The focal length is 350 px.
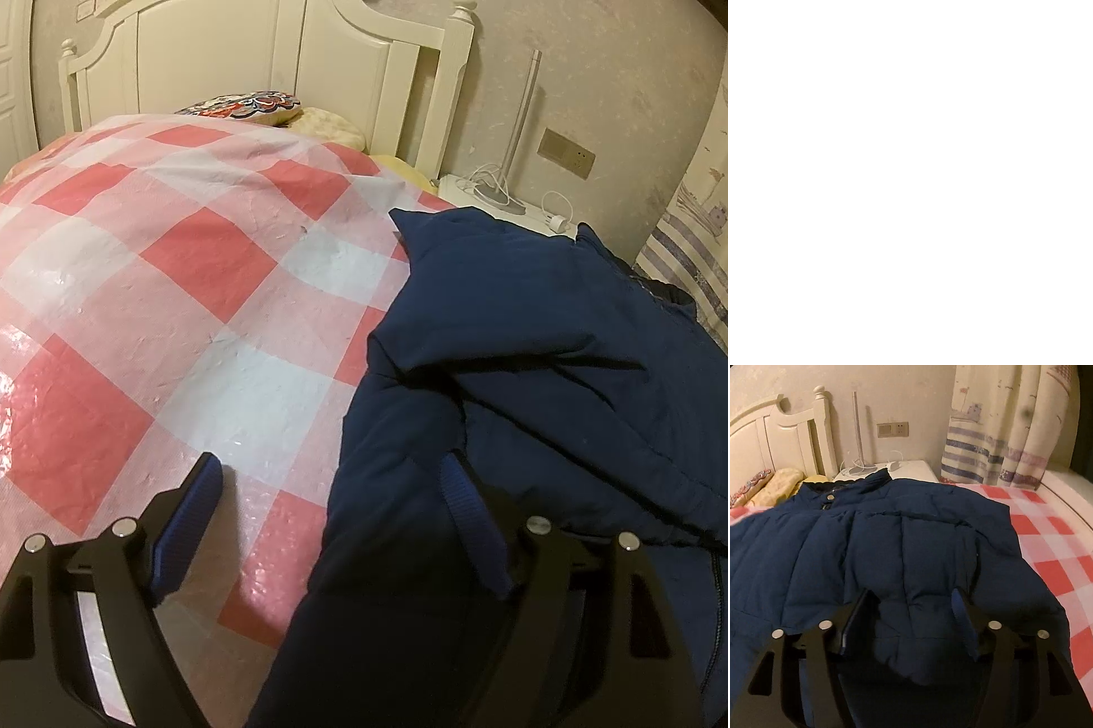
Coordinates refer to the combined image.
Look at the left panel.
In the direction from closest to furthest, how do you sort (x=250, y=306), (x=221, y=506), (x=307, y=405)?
(x=221, y=506), (x=307, y=405), (x=250, y=306)

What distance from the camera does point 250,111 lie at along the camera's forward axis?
1.808 feet

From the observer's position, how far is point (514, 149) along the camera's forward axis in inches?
30.14

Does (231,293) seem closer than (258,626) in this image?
No

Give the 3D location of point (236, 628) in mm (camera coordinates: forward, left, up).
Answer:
(82, 39, -86)

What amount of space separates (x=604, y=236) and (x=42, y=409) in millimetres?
1267

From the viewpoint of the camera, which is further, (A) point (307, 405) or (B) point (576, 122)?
(B) point (576, 122)

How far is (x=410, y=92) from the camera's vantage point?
27.66 inches

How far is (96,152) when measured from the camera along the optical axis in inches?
6.79

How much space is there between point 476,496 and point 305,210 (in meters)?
0.201

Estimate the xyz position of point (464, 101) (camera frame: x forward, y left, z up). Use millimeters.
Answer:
(713, -291, 708)

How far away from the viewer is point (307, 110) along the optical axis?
71.9 cm

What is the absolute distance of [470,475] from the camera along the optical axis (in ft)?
0.323

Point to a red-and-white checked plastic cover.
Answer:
(108,313)

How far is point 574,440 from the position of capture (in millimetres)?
109

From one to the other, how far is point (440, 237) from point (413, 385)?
87mm

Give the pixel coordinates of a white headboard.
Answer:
[277, 61]

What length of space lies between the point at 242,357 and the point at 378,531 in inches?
3.76

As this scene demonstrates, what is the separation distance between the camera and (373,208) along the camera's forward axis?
257 mm
